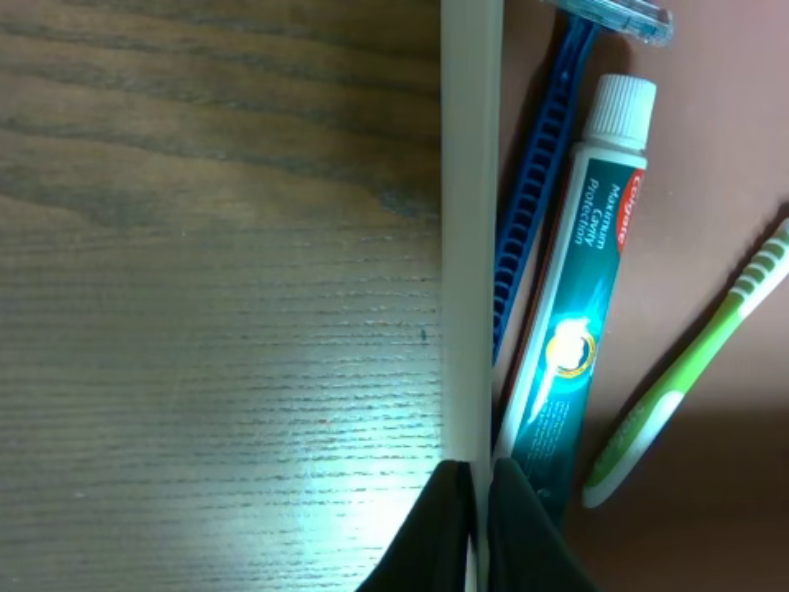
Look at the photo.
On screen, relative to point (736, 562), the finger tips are higher.
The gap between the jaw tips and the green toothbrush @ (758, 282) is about 0.13 meters.
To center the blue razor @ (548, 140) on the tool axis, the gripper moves 0.02 meters right and 0.05 meters up.
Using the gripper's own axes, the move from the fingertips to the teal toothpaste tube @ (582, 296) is 0.03 meters right, 0.01 meters up and 0.06 meters forward.
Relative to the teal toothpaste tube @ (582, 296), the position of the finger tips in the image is lower.
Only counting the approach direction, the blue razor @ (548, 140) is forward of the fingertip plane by 0.08 meters.
